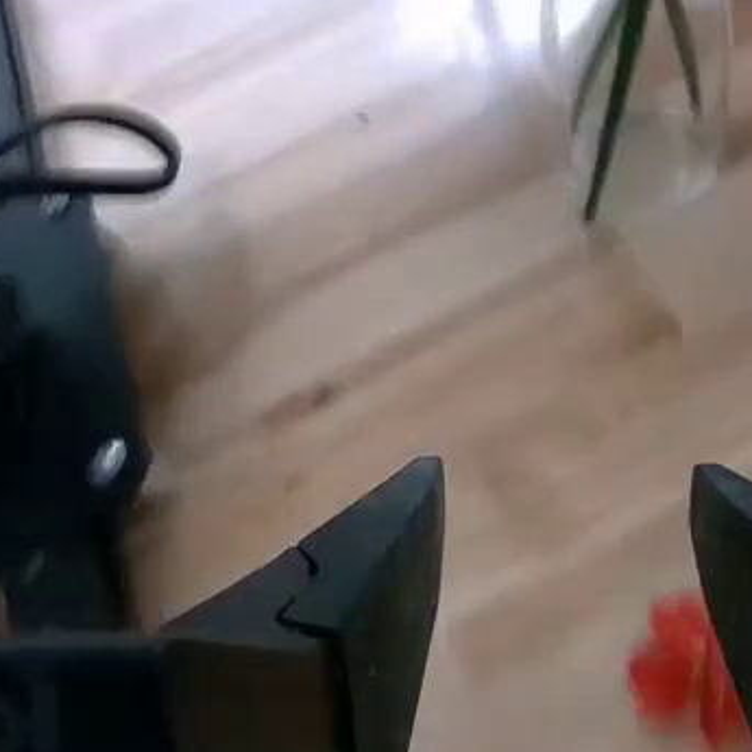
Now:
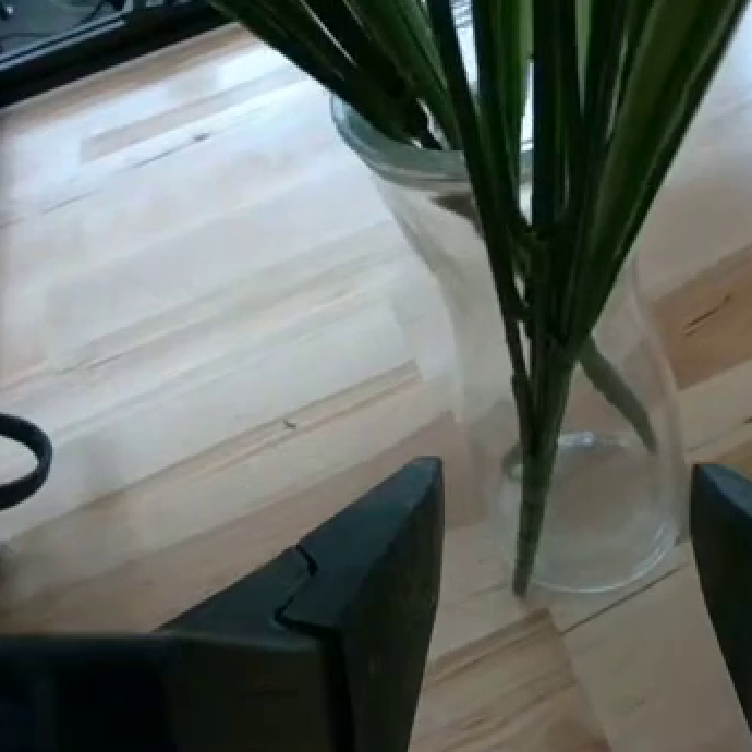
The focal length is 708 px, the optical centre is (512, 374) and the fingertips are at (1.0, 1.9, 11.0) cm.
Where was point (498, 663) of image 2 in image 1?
[574, 272]
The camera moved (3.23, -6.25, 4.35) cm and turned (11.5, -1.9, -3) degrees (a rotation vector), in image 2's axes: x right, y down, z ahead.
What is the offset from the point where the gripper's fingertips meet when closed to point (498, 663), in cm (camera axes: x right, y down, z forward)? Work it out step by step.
Match in image 1: (574, 272)
Lens distortion: small
With the camera's turn undone = (574, 272) rotated by (-11.5, 1.9, 3) degrees = (599, 419)
Disparity in y = 419 − 663 = -244 px
Pixels from centre = 419 − 374 = 45 px
Depth = (focal length × move down − pixels from centre × move ahead) / disparity = (708 × (-6.25) − 45 × 4.35) / (-244) = (-4425 − 195.75) / (-244) = -4620.75 / (-244) = 18.9 cm
Right of the camera = (x − centre x) × depth / focal length = (498 − 512) × 18.9 / 708 = -0.4 cm
Down from the camera = (y − centre y) × depth / focal length = (663 − 374) × 18.9 / 708 = 7.7 cm
From the fingertips = (right, down, depth) − fingertips = (-0.4, 7.7, 18.9) − (1.0, 1.9, 11.0) = (-1.4, 5.8, 7.9) cm
Would the fingertips close on that exact spot? no
